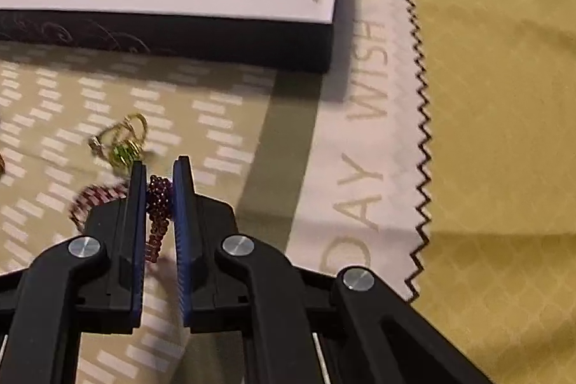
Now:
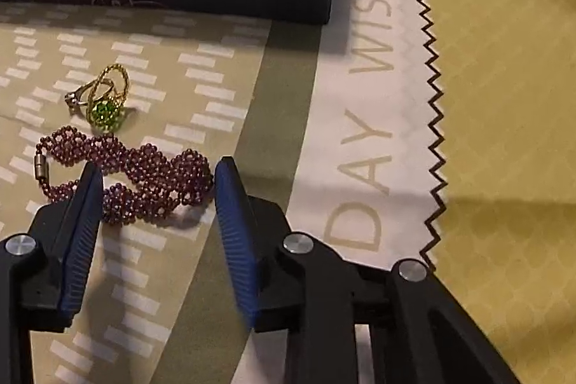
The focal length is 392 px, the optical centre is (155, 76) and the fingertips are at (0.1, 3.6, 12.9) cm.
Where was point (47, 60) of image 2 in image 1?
[69, 103]
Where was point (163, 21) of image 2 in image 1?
[178, 69]
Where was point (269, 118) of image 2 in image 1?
[273, 162]
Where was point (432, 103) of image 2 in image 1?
[421, 146]
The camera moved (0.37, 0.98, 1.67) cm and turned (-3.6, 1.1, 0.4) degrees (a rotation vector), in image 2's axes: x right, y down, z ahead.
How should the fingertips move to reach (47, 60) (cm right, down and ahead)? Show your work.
Same point in image 1: (69, 103)
Lens distortion: too large to triangulate
Estimated depth ≈ 19.2 cm
Right of the camera ≈ -5.5 cm
Down from the camera ≈ -0.8 cm
Offset = (right, down, depth) - fingertips = (-5.5, -0.8, 19.2) - (0.1, 3.6, 12.9) = (-5.6, -4.4, 6.3) cm
Is that point where the fingertips would close? no
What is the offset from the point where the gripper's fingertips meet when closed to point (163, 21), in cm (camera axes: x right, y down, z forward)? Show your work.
Same point in image 1: (178, 69)
Lens distortion: small
With the camera's turn undone = (178, 69) rotated by (3.6, -1.1, -0.4) degrees = (170, 44)
Shift in y = 44 - 21 = 23 px
Pixels from centre = 44 - 76 = -32 px
Depth = (focal length · move down - pixels from centre · move ahead) / shift = (392 · 0.98 - (-32) · 1.67) / 23 = (384.16 - (-53.44)) / 23 = 437.6 / 23 = 19.0 cm
Right of the camera = (x - centre x) · depth / focal length = (163 - 155) · 19.0 / 392 = 0.4 cm
Down from the camera = (y - centre y) · depth / focal length = (21 - 76) · 19.0 / 392 = -2.7 cm
Offset = (right, down, depth) - fingertips = (0.4, -2.7, 19.0) - (0.1, 3.6, 12.9) = (0.3, -6.3, 6.1) cm
Is that point where the fingertips would close? no
